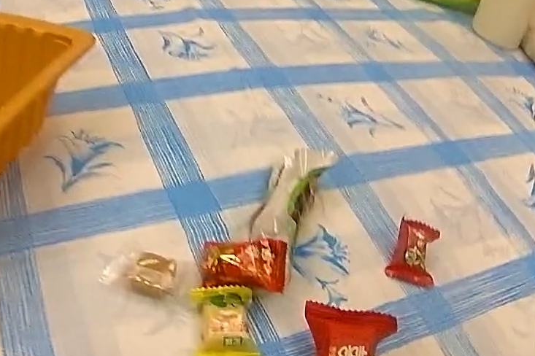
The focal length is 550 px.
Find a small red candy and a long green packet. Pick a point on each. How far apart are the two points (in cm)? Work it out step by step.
Small red candy: pixel (411, 251), depth ≈ 31.3 cm
Long green packet: pixel (290, 199), depth ≈ 31.0 cm
Gap in the image plane ≈ 8.0 cm
Depth gap = 31.3 − 31.0 = 0.3 cm
Straight-line distance = √(gap in the image plane² + depth gap²) = √(8.0² + 0.3²) = 8.0 cm
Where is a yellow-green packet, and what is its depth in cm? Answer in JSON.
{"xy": [223, 334], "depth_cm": 26.6}
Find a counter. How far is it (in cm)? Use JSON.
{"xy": [374, 83], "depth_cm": 46.3}
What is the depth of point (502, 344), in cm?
29.4
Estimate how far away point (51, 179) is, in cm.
33.6
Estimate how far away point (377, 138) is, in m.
0.408
